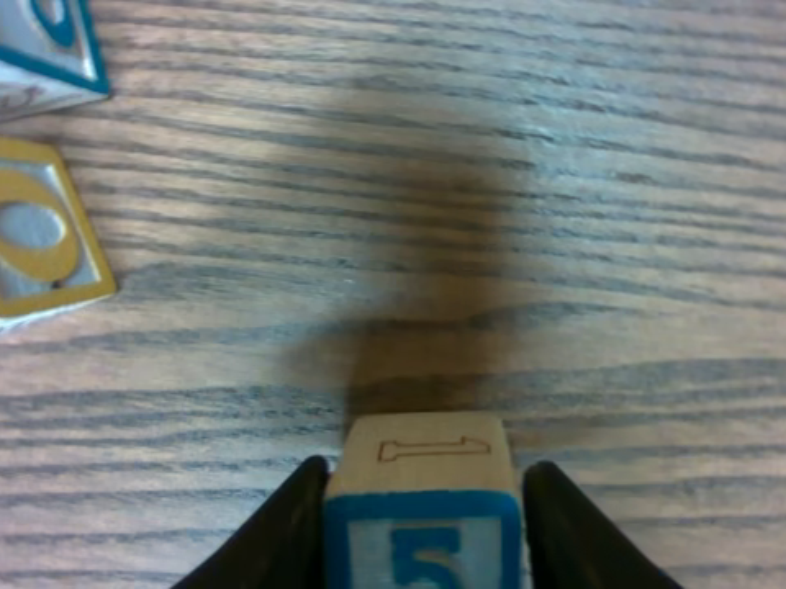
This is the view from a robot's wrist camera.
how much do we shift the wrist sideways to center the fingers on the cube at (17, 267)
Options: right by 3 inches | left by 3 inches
left by 3 inches
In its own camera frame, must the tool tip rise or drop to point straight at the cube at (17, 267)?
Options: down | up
up
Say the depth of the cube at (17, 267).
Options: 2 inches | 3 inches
3 inches
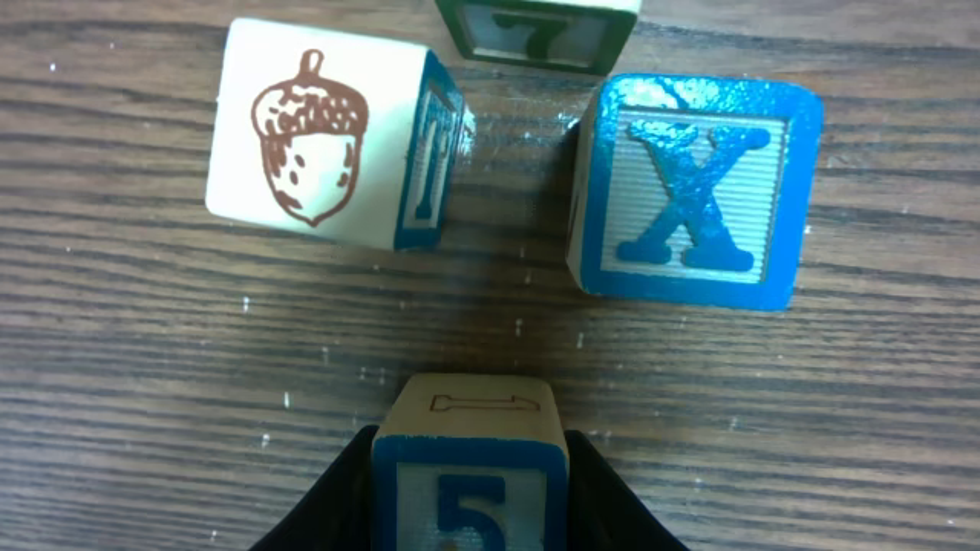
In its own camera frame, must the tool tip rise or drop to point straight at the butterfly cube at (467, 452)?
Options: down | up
up
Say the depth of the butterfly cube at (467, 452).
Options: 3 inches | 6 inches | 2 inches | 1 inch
3 inches
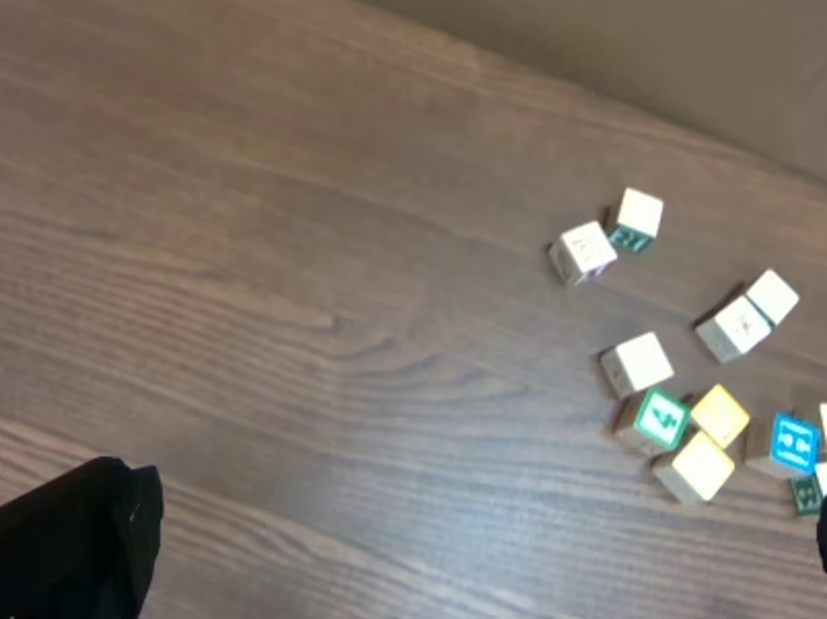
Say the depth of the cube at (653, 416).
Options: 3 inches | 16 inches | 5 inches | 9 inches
16 inches
